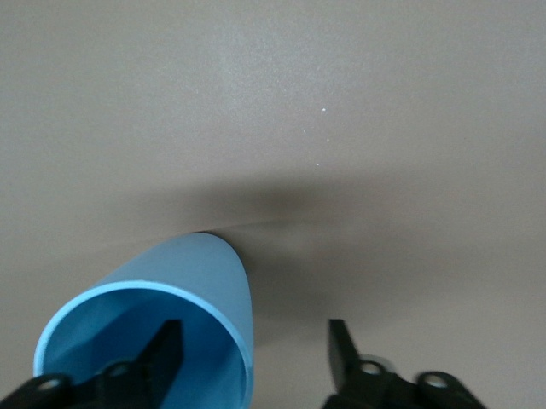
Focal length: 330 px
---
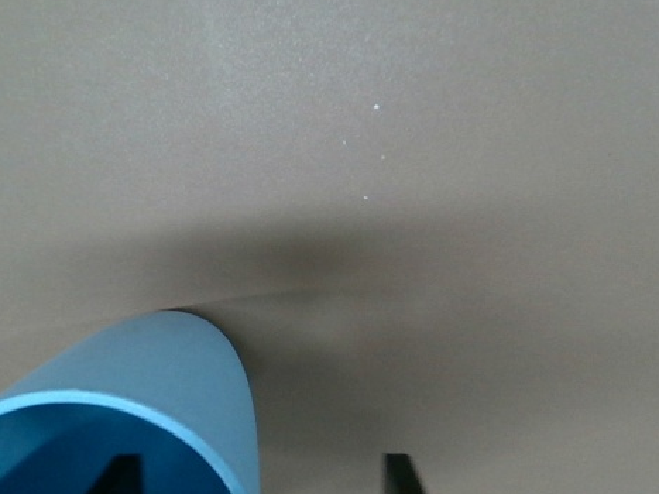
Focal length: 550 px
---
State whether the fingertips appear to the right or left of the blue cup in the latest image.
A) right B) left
A)
